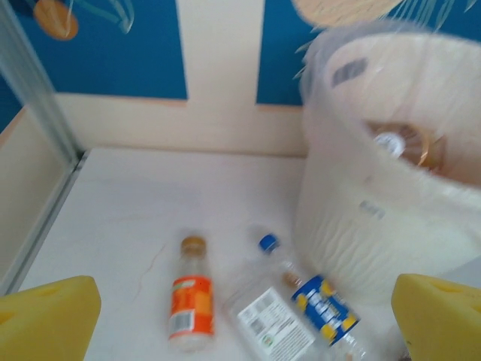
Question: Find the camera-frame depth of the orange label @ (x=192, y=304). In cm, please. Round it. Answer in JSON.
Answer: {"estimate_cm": 38}

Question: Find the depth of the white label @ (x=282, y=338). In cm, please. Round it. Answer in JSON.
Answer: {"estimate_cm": 37}

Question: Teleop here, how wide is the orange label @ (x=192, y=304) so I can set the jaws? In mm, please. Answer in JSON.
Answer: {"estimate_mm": 54}

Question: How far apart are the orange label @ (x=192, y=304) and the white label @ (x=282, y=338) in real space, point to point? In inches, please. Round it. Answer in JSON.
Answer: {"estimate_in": 5}

